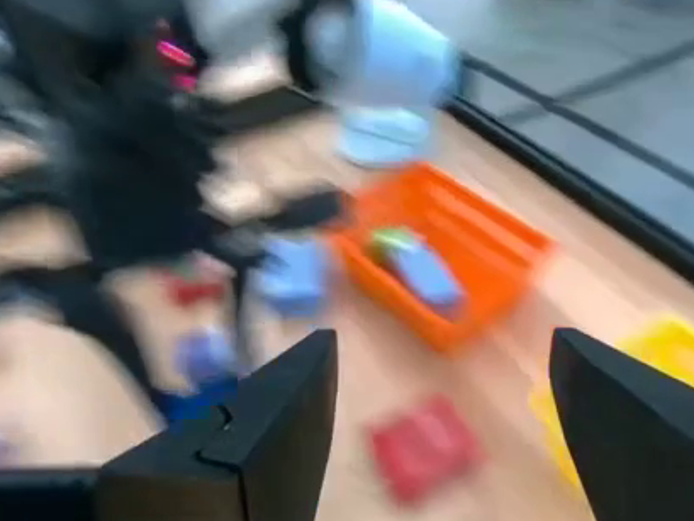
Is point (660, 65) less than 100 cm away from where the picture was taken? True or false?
false
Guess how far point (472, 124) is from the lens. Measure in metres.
0.609 m
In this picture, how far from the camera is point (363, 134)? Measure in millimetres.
603 mm
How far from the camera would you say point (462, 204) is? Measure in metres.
0.448 m
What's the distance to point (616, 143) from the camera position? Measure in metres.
2.002 m
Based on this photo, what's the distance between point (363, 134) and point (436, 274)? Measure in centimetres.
26.5 cm
